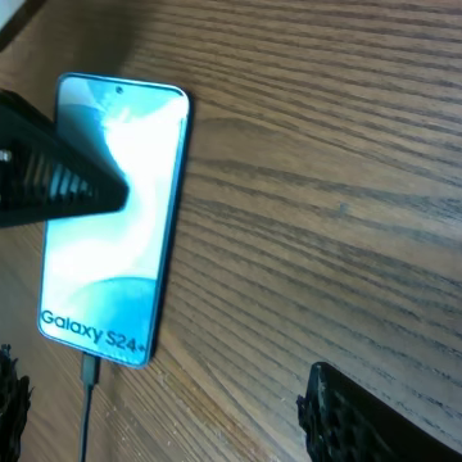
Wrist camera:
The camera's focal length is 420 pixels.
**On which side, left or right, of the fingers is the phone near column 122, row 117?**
Left.

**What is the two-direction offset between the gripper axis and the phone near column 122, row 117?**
Left 2.8 centimeters, then up 3.2 centimeters.

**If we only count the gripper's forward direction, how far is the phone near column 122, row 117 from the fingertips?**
15.9 centimeters.

